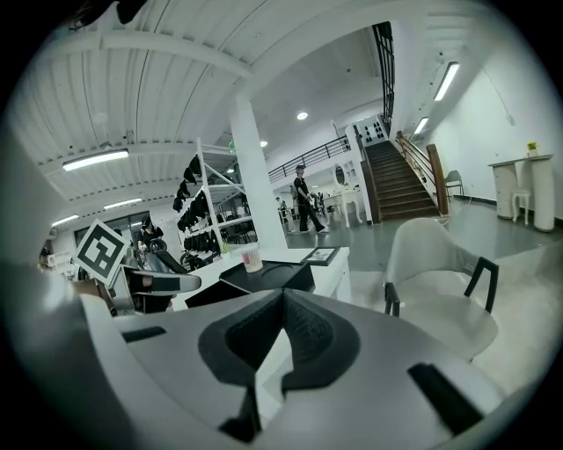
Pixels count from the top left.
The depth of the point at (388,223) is two hundred nineteen centimetres.
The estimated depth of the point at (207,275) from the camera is sixty-three centimetres.
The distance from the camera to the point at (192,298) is thirty centimetres.
